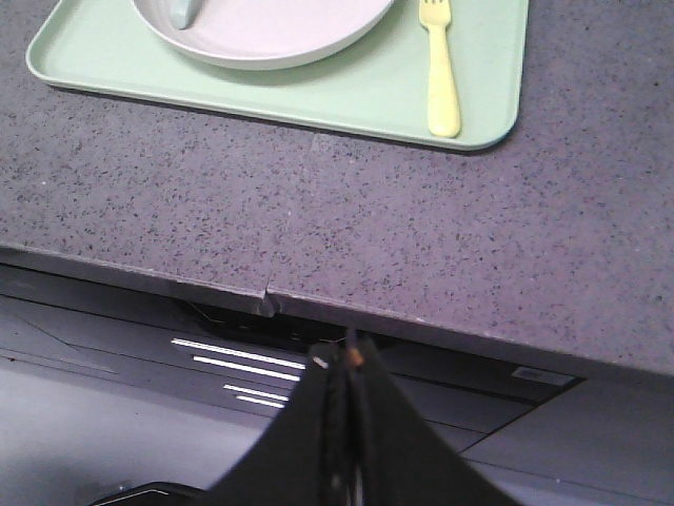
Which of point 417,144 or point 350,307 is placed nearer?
point 350,307

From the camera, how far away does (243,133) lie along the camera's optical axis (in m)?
0.378

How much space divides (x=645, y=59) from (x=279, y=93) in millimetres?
274

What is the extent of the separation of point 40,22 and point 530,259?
17.16 inches

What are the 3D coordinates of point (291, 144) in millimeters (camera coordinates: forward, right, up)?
(372, -31, 69)

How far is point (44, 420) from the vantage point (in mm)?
1085

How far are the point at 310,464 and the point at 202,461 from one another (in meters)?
1.082

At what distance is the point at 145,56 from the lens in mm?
413

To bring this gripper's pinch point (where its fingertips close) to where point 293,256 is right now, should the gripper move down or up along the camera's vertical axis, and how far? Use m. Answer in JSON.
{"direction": "up", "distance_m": 0.022}

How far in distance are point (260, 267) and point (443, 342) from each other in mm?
124

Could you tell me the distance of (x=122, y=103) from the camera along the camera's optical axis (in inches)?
15.64

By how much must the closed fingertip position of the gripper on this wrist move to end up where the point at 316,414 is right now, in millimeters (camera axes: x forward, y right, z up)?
(-34, -6, 4)

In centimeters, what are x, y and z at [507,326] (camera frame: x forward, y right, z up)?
(30.4, 10.1, -5.0)

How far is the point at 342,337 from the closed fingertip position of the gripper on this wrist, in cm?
29.6

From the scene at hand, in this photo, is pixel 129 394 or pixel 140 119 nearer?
pixel 140 119

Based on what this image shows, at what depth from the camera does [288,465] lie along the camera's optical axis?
6.9 cm

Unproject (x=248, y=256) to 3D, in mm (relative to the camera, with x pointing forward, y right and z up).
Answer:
(333, -55, -10)

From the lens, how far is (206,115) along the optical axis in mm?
388

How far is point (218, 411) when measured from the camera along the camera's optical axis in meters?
1.077

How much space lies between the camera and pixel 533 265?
0.320 meters

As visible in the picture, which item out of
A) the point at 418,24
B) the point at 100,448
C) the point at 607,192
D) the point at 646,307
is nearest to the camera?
the point at 646,307

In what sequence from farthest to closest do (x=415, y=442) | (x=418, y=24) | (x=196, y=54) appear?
1. (x=418, y=24)
2. (x=196, y=54)
3. (x=415, y=442)

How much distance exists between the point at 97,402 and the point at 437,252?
1.006 m

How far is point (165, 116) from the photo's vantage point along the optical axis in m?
0.389

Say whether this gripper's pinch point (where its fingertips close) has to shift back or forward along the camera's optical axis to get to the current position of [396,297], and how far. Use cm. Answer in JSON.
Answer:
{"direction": "forward", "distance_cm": 19.8}

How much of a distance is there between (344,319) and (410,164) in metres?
0.116

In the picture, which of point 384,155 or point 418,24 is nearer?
point 384,155
